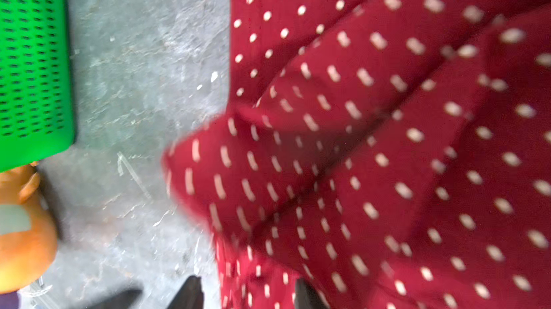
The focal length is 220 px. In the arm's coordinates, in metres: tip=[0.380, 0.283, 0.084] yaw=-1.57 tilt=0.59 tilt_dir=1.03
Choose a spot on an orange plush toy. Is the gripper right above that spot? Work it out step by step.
Orange plush toy: at (10, 236)
Where the gripper would land: (302, 221)
Gap right in the image ≈ -0.390 m
Gap up in the image ≈ -0.086 m
Image right, in the arm's axes = (cos(yaw), sin(yaw)) = (cos(-1.57), sin(-1.57)) = (0.001, -1.000)
Image up, in the arm's axes = (-sin(yaw), cos(yaw)) = (1.000, 0.001)
Move = gap right × image right + gap up × image up = -0.390 × (0.001, -1.000) + (-0.086) × (1.000, 0.001) = (-0.086, 0.390) m
Goal = tip + move = (0.380, 0.283) + (-0.086, 0.390) = (0.294, 0.673) m
Length of the move = √((-0.086)² + 0.390²) = 0.399 m
Lined up (within 0.02 m)? 0.399 ≥ 0.02, so no
